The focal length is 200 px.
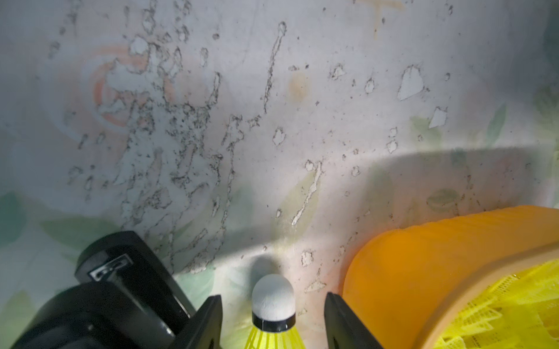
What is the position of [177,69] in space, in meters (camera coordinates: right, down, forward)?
(-0.047, -0.045, 0.091)

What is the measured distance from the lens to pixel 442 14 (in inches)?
5.15

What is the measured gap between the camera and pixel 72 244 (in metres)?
0.09

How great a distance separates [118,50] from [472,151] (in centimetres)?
23.7

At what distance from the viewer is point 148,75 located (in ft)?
0.29

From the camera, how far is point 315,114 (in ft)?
0.38

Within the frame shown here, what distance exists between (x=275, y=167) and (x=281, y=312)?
0.08 m

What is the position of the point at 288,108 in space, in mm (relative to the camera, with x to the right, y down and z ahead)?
(5, -34, 111)

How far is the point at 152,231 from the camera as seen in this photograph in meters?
0.10

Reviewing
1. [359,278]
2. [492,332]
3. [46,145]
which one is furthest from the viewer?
[492,332]

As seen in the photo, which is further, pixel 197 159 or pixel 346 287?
pixel 346 287

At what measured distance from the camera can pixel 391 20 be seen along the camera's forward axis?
4.76 inches

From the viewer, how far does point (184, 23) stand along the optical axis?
0.09m

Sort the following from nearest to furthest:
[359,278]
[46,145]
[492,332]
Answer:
[46,145]
[359,278]
[492,332]

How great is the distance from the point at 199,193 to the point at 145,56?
0.205ft

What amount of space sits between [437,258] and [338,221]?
0.05 metres

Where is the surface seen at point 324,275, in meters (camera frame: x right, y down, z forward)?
(0.033, 0.069, 0.140)

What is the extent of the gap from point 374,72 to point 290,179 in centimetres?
7.8

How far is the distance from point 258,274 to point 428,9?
0.604ft

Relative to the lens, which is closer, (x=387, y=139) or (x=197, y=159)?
(x=197, y=159)

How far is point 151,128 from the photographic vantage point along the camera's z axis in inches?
3.61

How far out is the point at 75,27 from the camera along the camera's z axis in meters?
0.08
